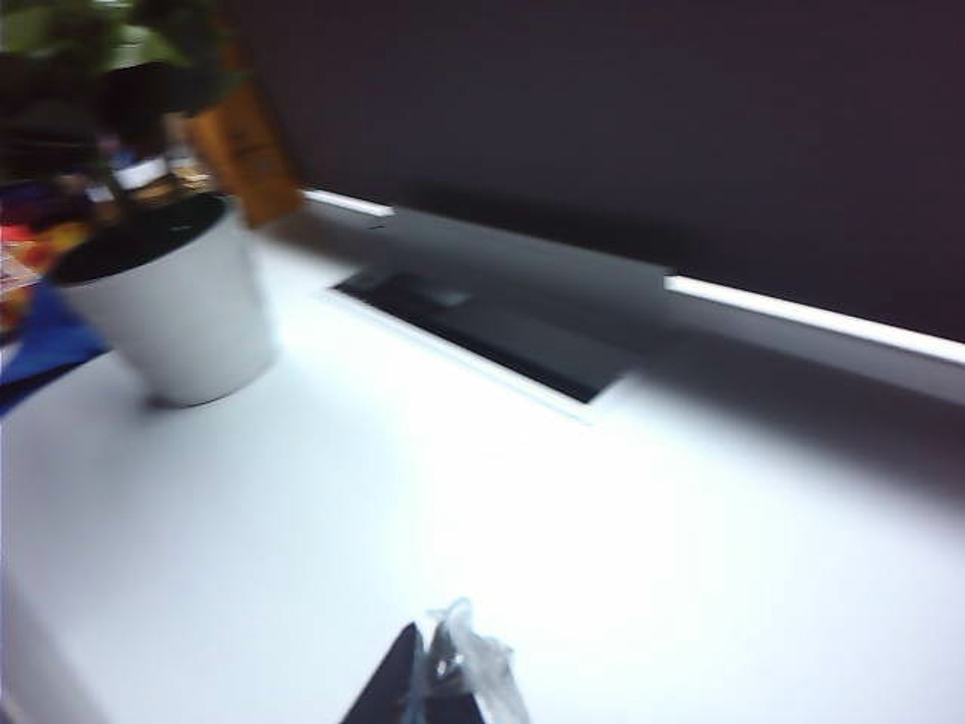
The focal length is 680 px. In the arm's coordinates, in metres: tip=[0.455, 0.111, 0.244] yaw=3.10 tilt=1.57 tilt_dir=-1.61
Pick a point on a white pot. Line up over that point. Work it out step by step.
White pot: at (172, 311)
Spot straight below the gripper: below the image
Gap right in the image ≈ -0.241 m
Gap up in the image ≈ 0.352 m
Image right, in the arm's axes = (cos(yaw), sin(yaw)) = (cos(3.10), sin(3.10)) = (-0.999, 0.042)
Image up, in the arm's axes = (-sin(yaw), cos(yaw)) = (-0.042, -0.999)
Move = gap right × image right + gap up × image up = -0.241 × (-0.999, 0.042) + 0.352 × (-0.042, -0.999) = (0.226, -0.362) m
Target = tip + move = (0.455, 0.111) + (0.226, -0.362) = (0.681, -0.251) m
Distance to move = √(0.226² + (-0.362)²) = 0.427 m
Lined up already (within 0.02 m)? 0.427 ≥ 0.02, so no
